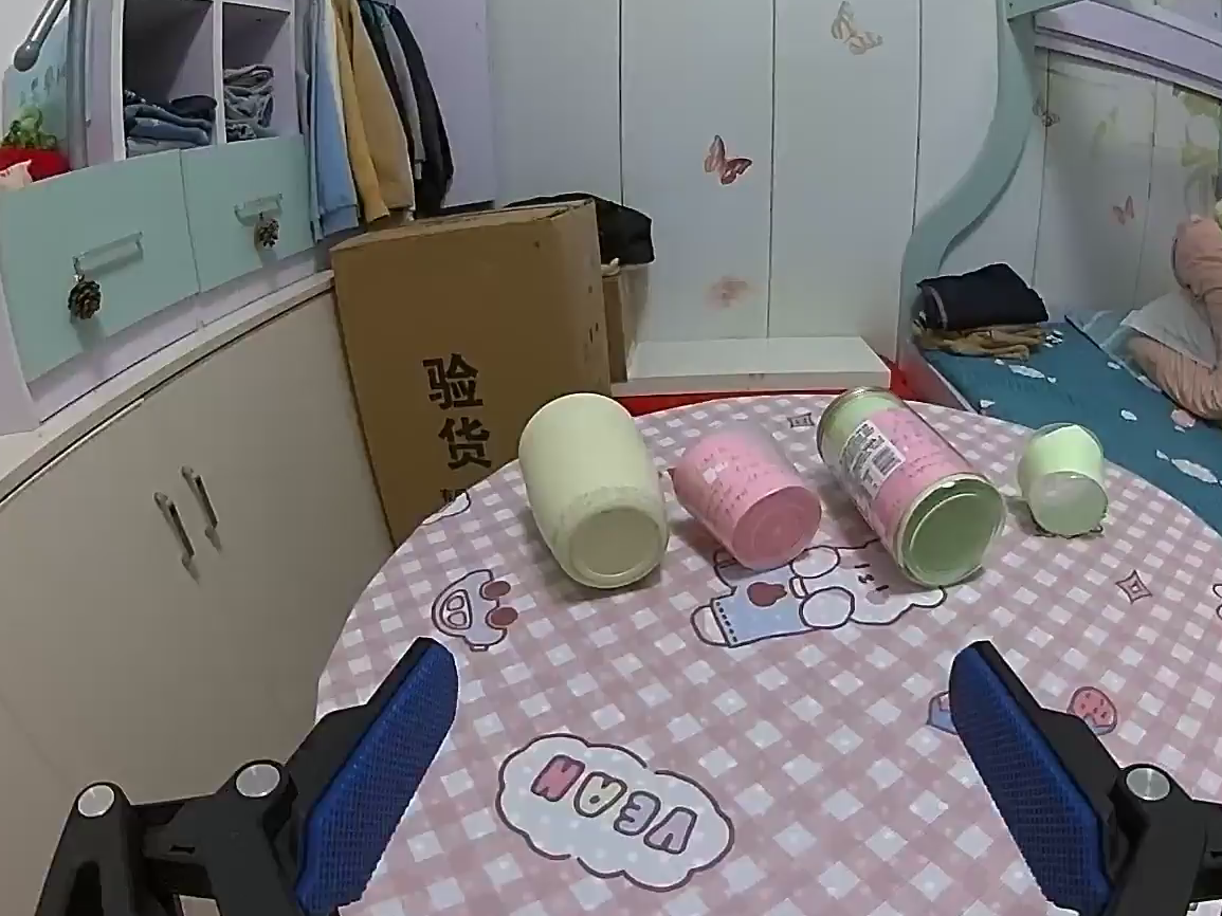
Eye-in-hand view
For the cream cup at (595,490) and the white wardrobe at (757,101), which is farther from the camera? It would be the white wardrobe.
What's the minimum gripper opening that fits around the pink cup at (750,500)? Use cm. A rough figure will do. Probably around 6 cm.
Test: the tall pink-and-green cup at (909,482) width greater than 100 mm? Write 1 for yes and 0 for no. 0
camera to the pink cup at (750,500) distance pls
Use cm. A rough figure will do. Roughly 33 cm from the viewpoint.
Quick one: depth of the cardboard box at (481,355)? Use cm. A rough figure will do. Maybe 105 cm.
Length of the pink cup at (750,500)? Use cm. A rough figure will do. I'd guess 9 cm.
